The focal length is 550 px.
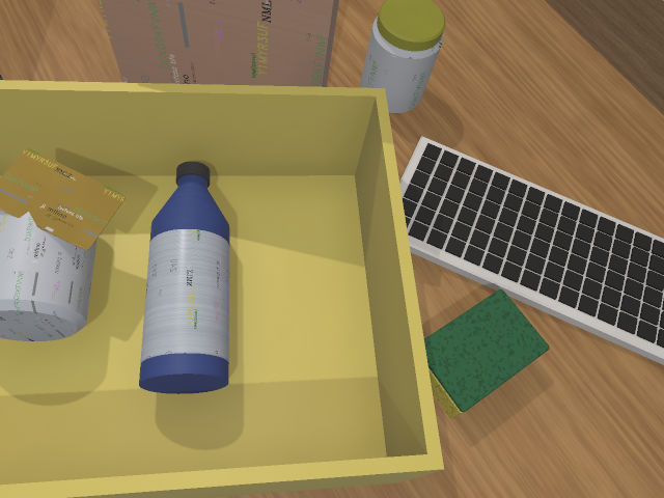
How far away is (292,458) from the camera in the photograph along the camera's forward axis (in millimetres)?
434

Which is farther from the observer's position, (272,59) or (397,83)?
(397,83)

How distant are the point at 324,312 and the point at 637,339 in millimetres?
288

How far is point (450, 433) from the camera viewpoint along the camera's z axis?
460 mm

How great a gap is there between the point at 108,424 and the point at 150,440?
36 millimetres

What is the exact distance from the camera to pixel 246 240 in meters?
0.515

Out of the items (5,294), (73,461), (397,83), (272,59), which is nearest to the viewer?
(5,294)

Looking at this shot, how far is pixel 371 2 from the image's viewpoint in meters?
0.686

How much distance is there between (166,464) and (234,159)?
10.70 inches

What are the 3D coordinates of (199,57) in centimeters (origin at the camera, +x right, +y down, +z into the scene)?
(-12.0, -17.4, 49.8)

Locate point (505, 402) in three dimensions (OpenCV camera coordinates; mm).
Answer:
(151, 133, 477)

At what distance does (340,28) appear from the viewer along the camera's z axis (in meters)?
0.659

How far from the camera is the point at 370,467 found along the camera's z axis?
327 millimetres

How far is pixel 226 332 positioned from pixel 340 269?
13.1cm

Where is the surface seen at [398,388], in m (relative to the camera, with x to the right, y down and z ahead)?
(0.049, 0.102, 0.400)

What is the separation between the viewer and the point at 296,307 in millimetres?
491

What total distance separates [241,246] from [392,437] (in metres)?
0.217

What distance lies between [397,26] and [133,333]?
1.209 feet

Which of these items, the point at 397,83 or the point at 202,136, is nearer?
the point at 202,136

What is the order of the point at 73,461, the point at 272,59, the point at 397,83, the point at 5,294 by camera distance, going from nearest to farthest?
the point at 5,294
the point at 73,461
the point at 272,59
the point at 397,83

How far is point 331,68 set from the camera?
0.628 m

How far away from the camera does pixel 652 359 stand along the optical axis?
0.508 meters
